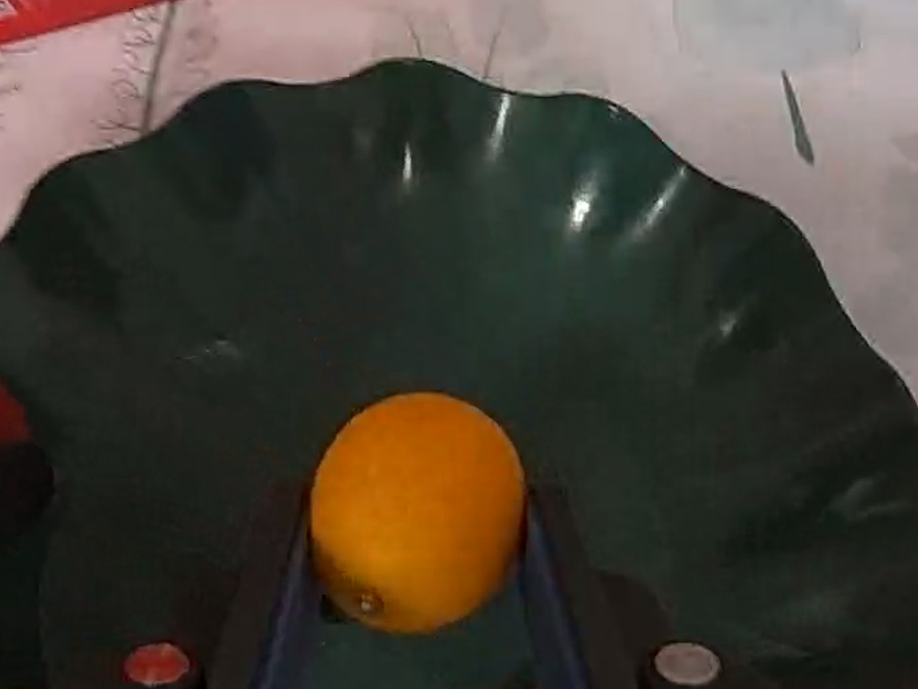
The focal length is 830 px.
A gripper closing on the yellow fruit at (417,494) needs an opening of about 28mm.
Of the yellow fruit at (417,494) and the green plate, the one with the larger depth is the green plate.
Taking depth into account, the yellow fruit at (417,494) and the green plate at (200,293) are 103mm apart.
